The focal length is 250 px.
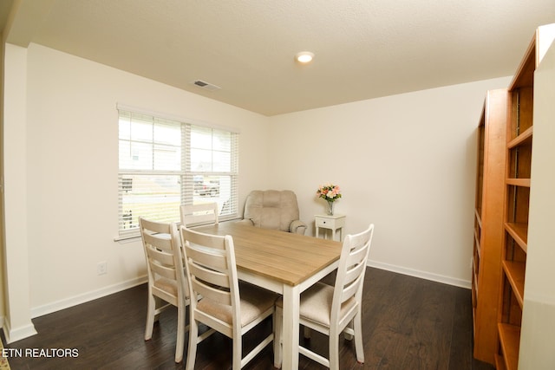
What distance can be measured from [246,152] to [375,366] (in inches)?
128

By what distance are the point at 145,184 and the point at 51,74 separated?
1.26 meters

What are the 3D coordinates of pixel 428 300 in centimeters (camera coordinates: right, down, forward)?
(153, 117, 252)

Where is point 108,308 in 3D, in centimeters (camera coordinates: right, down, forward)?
(-155, 114, 228)

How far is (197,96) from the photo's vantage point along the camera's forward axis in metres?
3.34

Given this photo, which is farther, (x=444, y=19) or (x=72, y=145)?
(x=72, y=145)

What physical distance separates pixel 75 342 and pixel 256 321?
56.5 inches

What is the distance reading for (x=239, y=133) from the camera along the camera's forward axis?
397cm

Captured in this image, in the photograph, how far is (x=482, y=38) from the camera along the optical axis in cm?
189

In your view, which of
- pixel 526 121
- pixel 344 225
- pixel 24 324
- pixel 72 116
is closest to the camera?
pixel 526 121

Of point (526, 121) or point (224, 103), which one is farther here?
point (224, 103)

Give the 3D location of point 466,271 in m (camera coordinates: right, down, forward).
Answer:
(2.15, 0.98, 2.83)

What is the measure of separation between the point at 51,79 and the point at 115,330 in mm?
2196

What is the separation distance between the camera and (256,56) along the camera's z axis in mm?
2242

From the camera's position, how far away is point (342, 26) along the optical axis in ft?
5.84

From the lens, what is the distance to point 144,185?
2863 millimetres

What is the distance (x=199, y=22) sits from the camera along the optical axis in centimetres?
177

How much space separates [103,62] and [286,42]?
182 cm

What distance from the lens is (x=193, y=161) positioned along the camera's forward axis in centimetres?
339

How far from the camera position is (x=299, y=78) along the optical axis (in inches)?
107

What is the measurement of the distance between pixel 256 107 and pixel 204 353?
3276 mm

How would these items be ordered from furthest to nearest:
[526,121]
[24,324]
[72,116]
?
[72,116] > [24,324] > [526,121]
